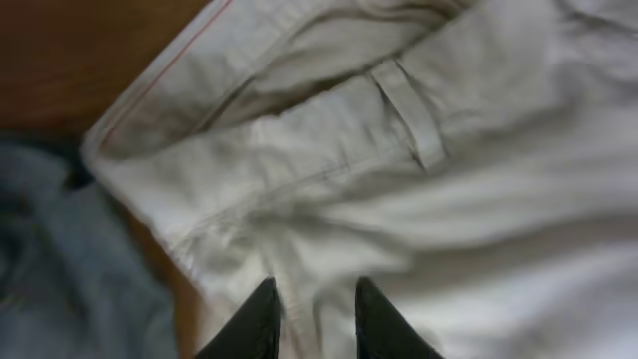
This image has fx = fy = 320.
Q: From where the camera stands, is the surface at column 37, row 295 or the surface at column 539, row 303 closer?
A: The surface at column 37, row 295.
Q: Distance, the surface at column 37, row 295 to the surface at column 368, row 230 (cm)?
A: 15.0 cm.
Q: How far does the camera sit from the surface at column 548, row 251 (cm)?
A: 16.8 cm.
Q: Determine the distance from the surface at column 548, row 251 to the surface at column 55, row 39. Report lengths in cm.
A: 28.0 cm.
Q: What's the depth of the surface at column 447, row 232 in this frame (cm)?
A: 17.2 cm.
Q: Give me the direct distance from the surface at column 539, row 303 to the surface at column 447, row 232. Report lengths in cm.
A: 6.2 cm.
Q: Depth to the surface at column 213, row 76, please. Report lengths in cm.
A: 16.8 cm.
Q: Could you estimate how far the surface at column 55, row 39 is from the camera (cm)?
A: 16.6 cm.
